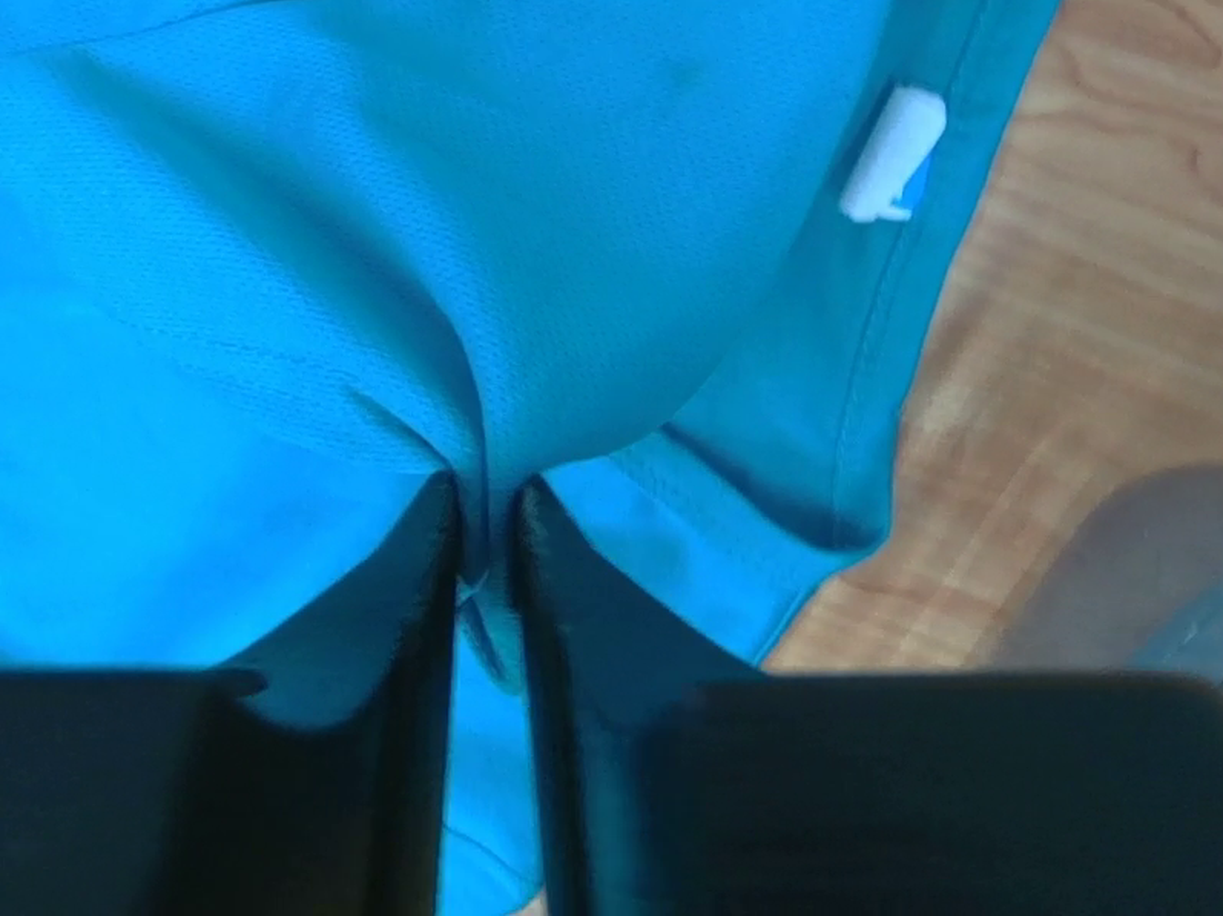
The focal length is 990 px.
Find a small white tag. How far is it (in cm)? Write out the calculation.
Location: (892, 157)
Edge pixels: (866, 223), (932, 91)
Apparent span = sqrt((932 - 866)**2 + (223 - 91)**2) = 148 px
Actual span ~ 2.7 cm
Depth = focal length * actual span / apparent span = 990 * 2.7 / 148 = 18.1 cm
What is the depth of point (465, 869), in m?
0.269
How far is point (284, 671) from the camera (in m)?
0.073
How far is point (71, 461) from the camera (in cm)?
25.6
